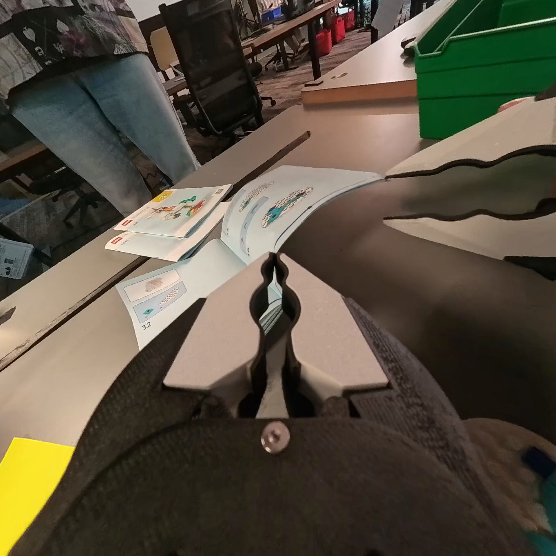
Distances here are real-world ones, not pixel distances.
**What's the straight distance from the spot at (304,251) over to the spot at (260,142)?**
345 mm

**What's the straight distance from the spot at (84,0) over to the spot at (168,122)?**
284 mm

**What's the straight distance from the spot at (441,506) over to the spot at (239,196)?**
225 mm

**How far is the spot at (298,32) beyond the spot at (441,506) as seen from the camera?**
4133 mm

